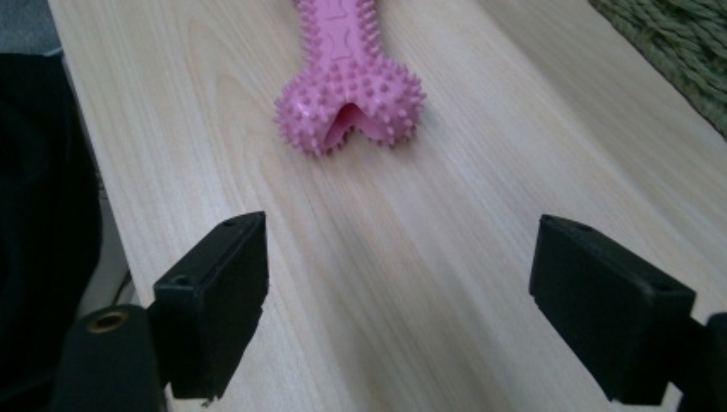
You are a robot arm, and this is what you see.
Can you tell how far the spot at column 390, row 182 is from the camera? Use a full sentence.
From the lens, the spot at column 390, row 182 is about 15.5 cm away.
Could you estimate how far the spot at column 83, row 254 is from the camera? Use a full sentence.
The distance between the lens and the spot at column 83, row 254 is 24.1 cm.
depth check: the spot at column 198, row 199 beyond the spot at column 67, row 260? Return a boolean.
False
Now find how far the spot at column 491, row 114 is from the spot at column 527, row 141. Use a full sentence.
distance from the spot at column 527, row 141 to the spot at column 491, row 114 is roughly 1.9 cm
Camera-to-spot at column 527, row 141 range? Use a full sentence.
The distance from the camera to the spot at column 527, row 141 comes out to 15.5 cm.
